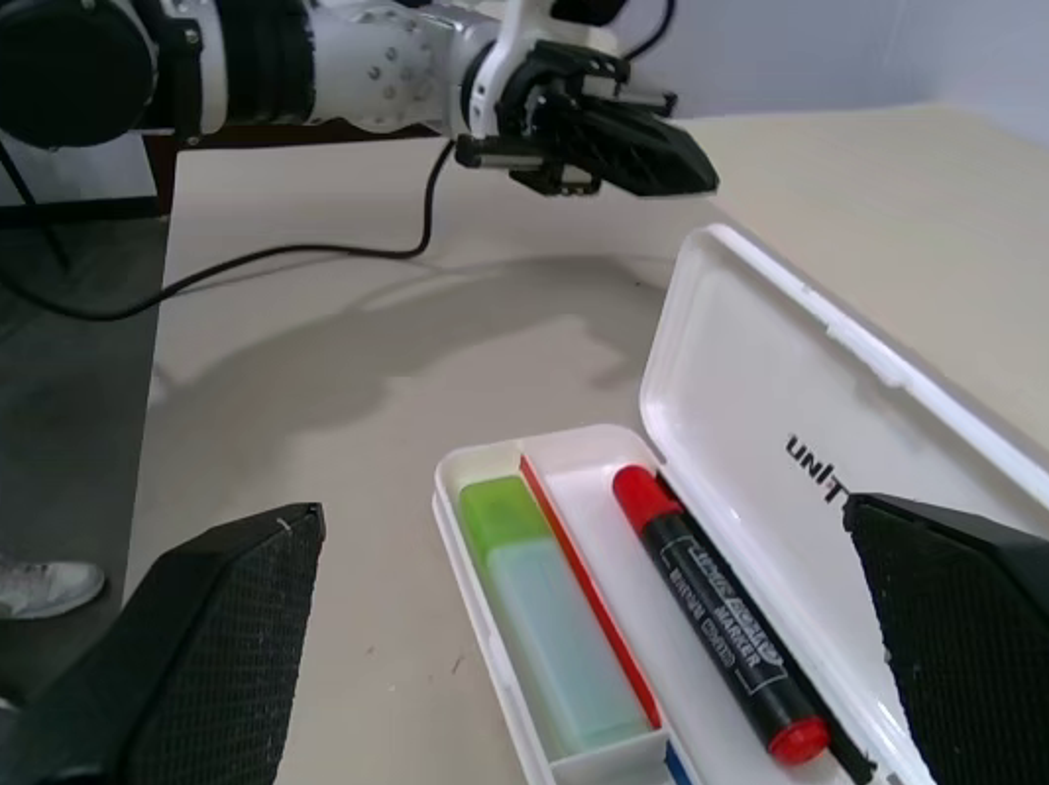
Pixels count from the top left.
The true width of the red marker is two centimetres.
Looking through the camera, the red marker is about twenty-five centimetres away.
